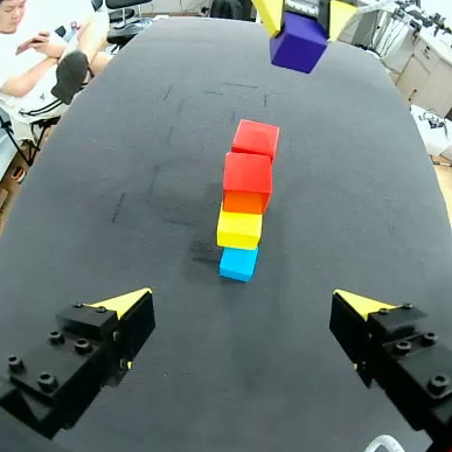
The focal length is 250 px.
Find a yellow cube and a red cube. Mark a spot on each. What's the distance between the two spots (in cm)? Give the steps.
Yellow cube: at (238, 228), depth ≈ 17.1 cm
Red cube: at (255, 137), depth ≈ 17.6 cm
Difference across the image ≈ 6.7 cm
Depth difference = 17.6 - 17.1 = 0.5 cm
Straight-line distance = √(difference across the image² + depth difference²) = √(6.7² + 0.5²) = 6.7 cm
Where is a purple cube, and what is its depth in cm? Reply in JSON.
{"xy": [296, 49], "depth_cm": 13.6}
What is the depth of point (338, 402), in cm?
18.1
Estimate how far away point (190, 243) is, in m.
0.255
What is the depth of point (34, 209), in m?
0.245
